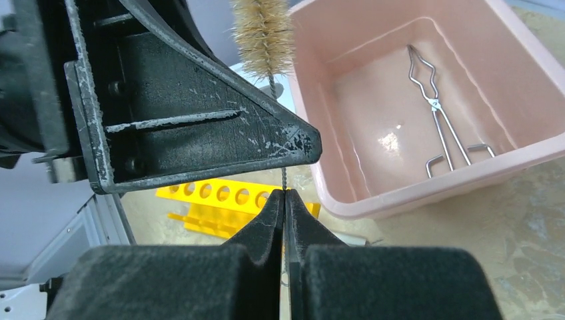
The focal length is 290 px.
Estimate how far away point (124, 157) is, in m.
0.112
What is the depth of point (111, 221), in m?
0.603
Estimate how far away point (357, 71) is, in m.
0.467
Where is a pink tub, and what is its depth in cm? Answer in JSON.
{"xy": [358, 98], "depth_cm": 45.0}
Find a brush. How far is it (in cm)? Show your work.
Location: (264, 38)
Opposite edges: (239, 50), (292, 47)
Size in pixels = √((292 - 239)² + (50 - 47)²) = 53 px
Actual size ≈ 2.3 cm
Distance = focal length · actual size / size in pixels = 290 · 2.3 / 53 = 12.6 cm
